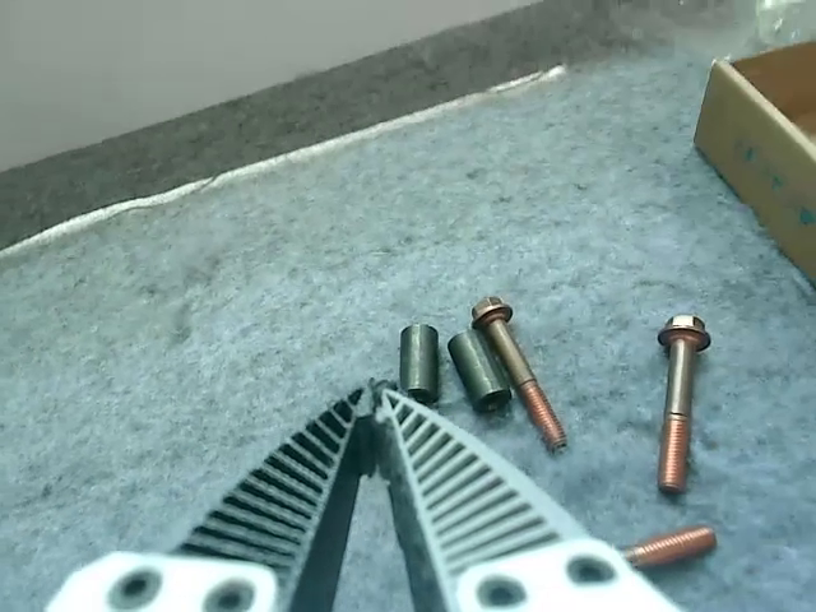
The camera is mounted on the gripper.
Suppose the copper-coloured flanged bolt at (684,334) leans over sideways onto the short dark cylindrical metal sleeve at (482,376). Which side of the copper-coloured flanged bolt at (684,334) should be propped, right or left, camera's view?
left
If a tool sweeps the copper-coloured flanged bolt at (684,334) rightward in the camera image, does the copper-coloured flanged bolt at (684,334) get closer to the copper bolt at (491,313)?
no
